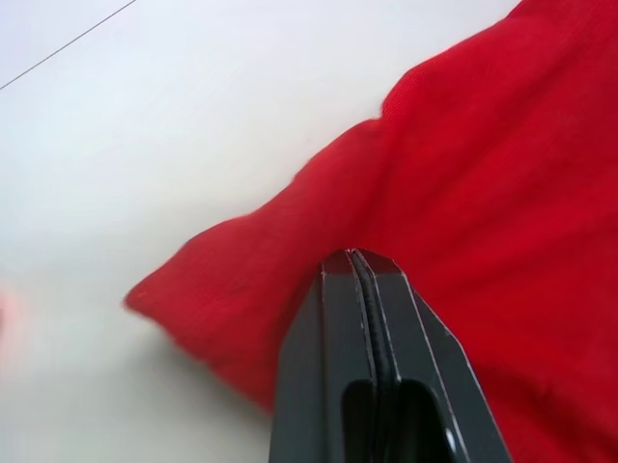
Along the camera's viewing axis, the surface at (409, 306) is 0.066 meters out.
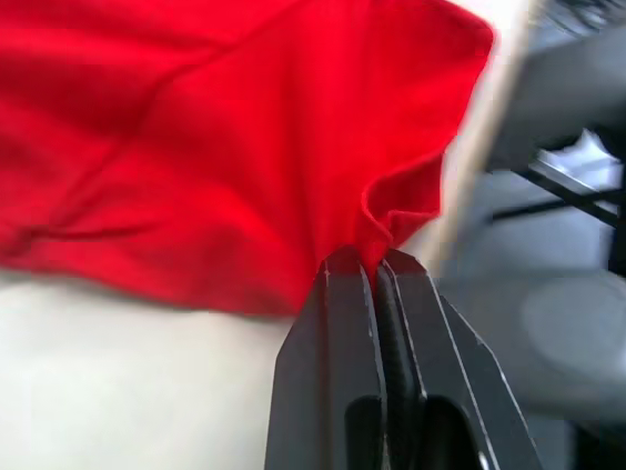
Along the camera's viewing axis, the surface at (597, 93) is 0.328 meters out.
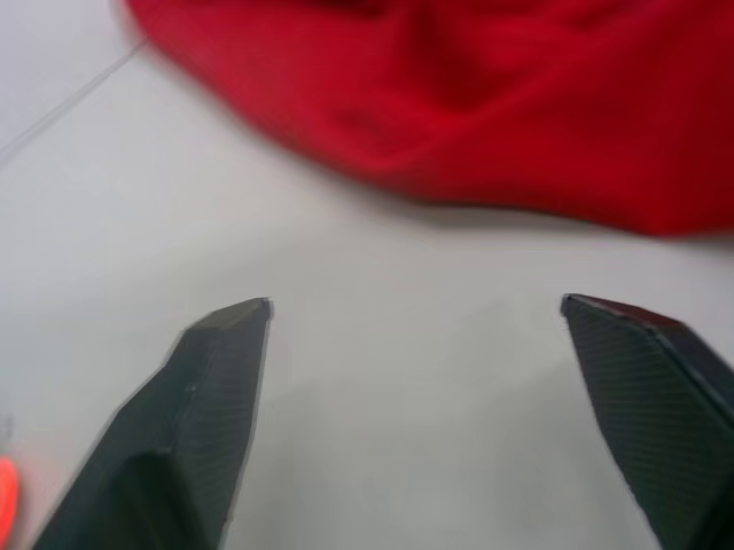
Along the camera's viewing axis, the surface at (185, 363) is 0.067 meters out.
